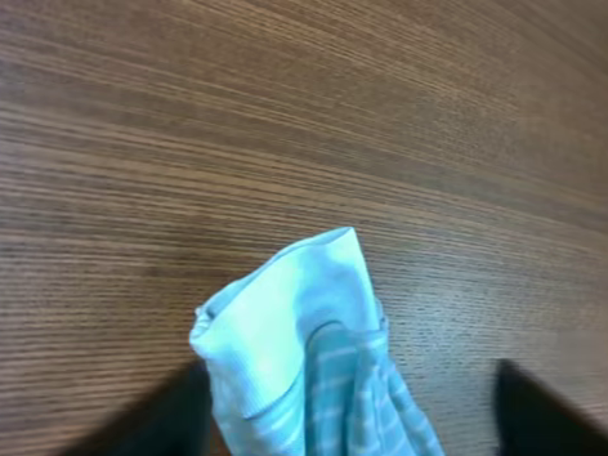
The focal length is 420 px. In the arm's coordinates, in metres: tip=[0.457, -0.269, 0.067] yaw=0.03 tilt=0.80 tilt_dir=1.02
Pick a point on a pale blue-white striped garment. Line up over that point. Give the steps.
Pale blue-white striped garment: pixel (316, 405)
Going straight down, the gripper lands at: (287, 362)
Gap right in the image ≈ 0.014 m
Gap up in the image ≈ -0.015 m
Image right, in the arm's axes = (cos(yaw), sin(yaw)) = (cos(0.03), sin(0.03)) = (1.000, 0.030)
Image up, in the arm's axes = (-sin(yaw), cos(yaw)) = (-0.030, 1.000)
Move = gap right × image right + gap up × image up = 0.014 × (1.000, 0.030) + (-0.015) × (-0.030, 1.000) = (0.014, -0.015) m
Target = tip + move = (0.457, -0.269) + (0.014, -0.015) = (0.471, -0.284) m
Distance to move = √(0.014² + (-0.015)²) = 0.021 m
Lined up already (within 0.02 m)? 0.021 ≥ 0.02, so no
